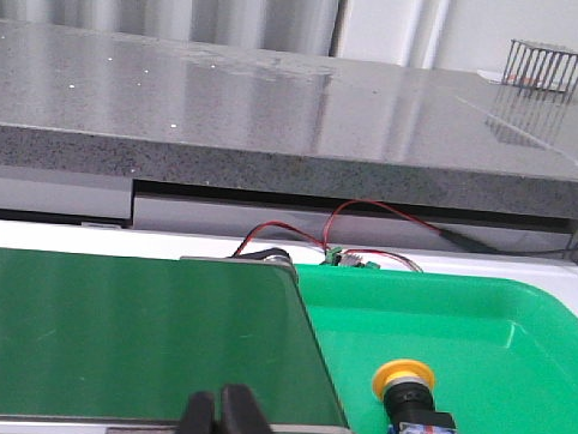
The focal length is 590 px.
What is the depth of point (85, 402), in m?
0.261
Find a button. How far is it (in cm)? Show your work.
Location: (419, 422)
Endpoints: (388, 433), (454, 421)
Size in pixels = sqrt((454 - 388)**2 + (433 - 421)**2) = 67 px
Actual size ~ 3.7 cm
Depth = focal length * actual size / size in pixels = 590 * 3.7 / 67 = 32.6 cm
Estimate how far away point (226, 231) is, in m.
0.581
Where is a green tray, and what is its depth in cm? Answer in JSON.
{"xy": [518, 361], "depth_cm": 44.3}
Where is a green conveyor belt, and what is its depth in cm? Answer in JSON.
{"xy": [52, 330], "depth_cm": 30.4}
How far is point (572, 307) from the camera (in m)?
0.530
